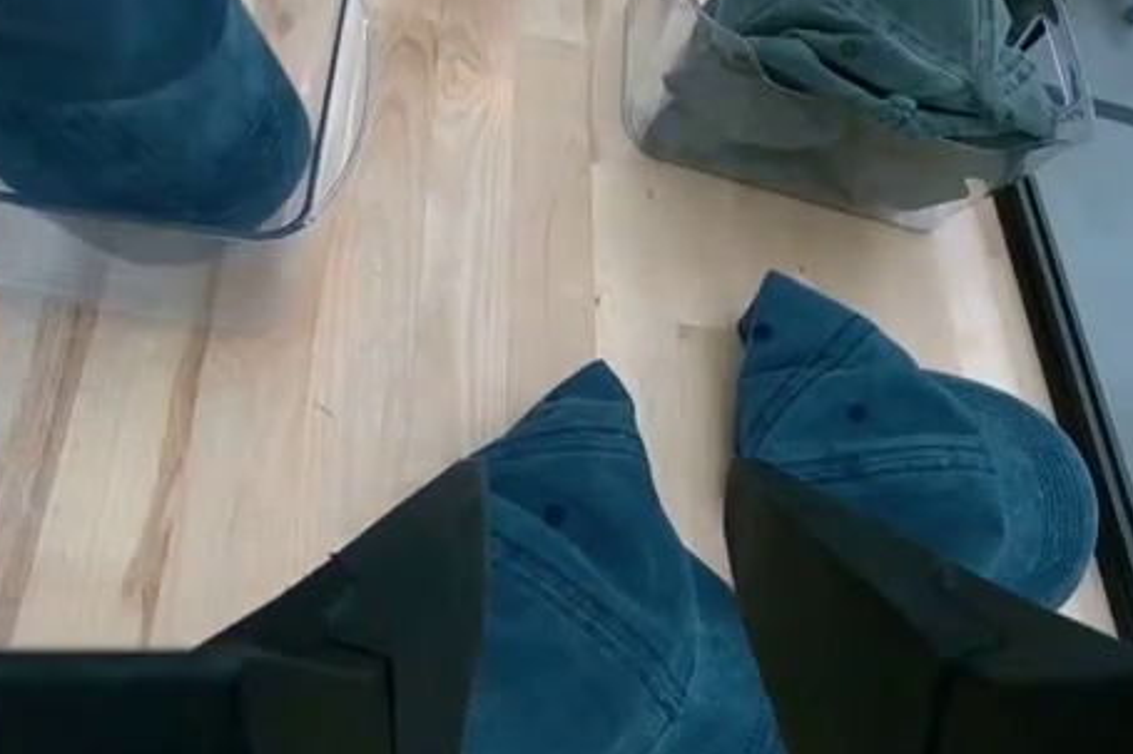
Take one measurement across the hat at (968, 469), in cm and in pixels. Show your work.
Real span: about 20.9 cm
Edge pixels: (745, 358), (1094, 532)
Span in pixels = sqrt((1094 - 745)^2 + (532 - 358)^2) = 390 px
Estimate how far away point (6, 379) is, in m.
0.33
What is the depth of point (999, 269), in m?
0.53
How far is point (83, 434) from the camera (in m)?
0.33
